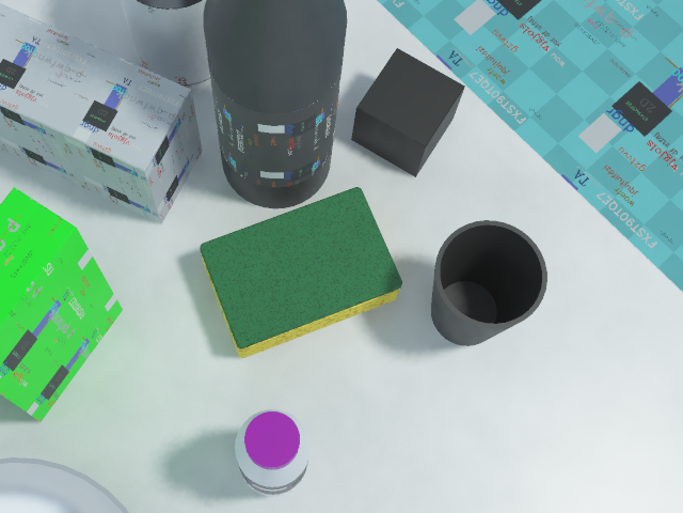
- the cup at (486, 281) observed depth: 692 millimetres
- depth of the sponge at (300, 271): 665 millimetres
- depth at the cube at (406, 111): 683 millimetres
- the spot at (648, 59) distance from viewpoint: 1679 millimetres
